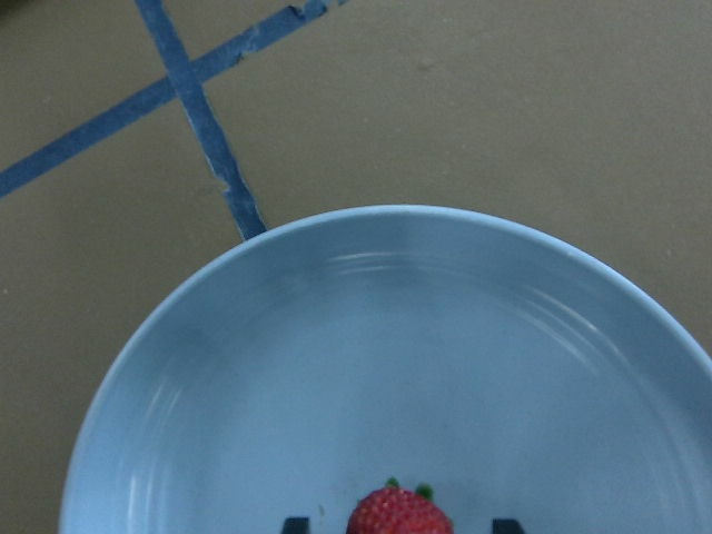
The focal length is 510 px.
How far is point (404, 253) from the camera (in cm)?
15.5
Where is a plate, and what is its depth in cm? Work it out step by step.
Position in the image: (389, 356)
Endpoints: (386, 207), (386, 480)
Size in pixels = 480 - 207 = 273 px
Physical size: about 8.5 cm
Depth = focal length * physical size / size in pixels = 510 * 8.5 / 273 = 15.9 cm
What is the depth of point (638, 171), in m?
0.161
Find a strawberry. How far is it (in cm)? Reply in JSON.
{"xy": [398, 514], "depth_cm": 14.3}
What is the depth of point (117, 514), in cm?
16.1
